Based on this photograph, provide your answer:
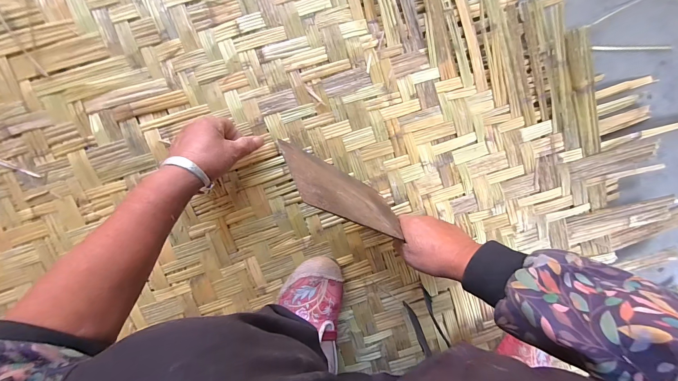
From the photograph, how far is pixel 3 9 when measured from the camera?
37.9cm

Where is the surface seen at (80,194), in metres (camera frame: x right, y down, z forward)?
(-0.366, 0.005, 0.421)

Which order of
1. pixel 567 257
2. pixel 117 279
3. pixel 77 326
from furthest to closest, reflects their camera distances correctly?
pixel 567 257 > pixel 117 279 > pixel 77 326

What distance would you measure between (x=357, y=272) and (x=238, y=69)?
353 millimetres

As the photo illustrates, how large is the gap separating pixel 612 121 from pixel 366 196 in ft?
1.47

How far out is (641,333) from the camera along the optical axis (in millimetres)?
209

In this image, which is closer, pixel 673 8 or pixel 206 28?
pixel 206 28

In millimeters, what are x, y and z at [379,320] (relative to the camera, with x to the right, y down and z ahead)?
(67, 214, 491)

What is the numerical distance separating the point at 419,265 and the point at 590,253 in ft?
1.23

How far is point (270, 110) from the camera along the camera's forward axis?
0.43 m

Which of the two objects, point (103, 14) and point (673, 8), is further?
point (673, 8)

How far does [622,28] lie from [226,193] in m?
0.69

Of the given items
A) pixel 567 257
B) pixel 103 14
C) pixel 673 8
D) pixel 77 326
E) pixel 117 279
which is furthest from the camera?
pixel 673 8

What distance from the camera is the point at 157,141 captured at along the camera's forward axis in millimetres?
419

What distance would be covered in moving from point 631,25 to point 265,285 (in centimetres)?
73.2

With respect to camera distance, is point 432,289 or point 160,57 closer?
point 160,57

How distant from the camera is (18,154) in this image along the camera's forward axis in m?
0.40

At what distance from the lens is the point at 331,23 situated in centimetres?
42.6

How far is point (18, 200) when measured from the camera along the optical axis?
1.356 feet

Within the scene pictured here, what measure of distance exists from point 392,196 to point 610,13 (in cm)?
45.9

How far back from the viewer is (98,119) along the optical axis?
0.41 metres

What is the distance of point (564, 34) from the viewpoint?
0.45 m

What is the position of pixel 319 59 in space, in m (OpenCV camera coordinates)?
(-0.029, -0.190, 0.432)
